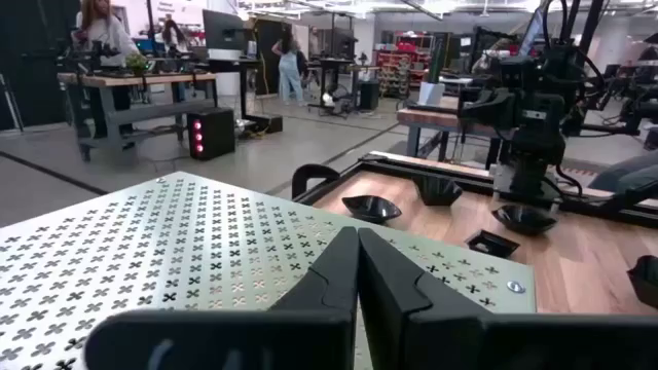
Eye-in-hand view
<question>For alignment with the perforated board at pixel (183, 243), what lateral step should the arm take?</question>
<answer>10.5 cm left to line up with the perforated board.</answer>
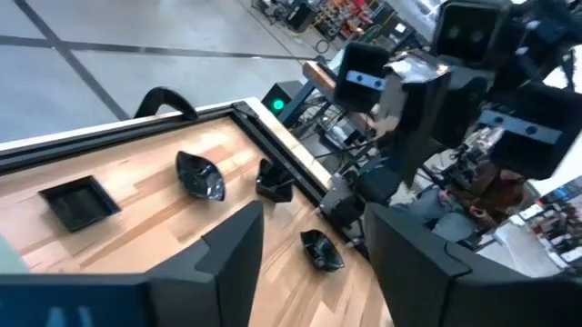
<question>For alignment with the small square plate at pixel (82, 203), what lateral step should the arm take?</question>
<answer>26.6 cm left to line up with the small square plate.</answer>
